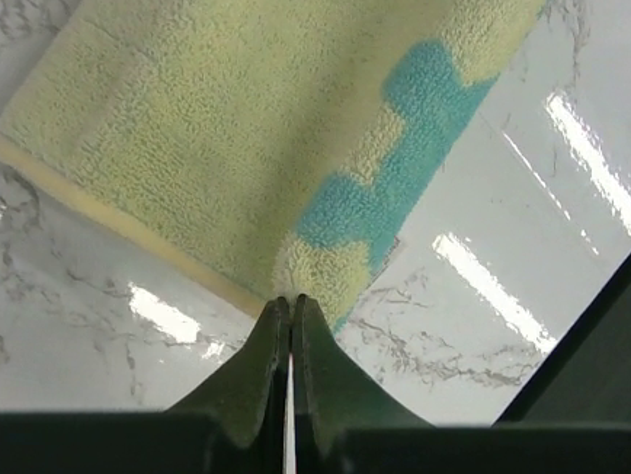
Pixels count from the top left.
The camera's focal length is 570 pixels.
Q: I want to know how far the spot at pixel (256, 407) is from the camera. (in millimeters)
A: 78 millimeters.
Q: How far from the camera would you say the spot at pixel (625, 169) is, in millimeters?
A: 282 millimeters.
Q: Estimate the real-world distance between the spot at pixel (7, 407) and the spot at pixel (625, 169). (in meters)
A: 0.288 meters.
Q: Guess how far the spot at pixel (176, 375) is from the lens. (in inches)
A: 8.4 inches.
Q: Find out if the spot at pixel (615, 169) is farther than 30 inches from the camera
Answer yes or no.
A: No.
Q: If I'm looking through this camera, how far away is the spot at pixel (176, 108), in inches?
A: 6.4 inches.
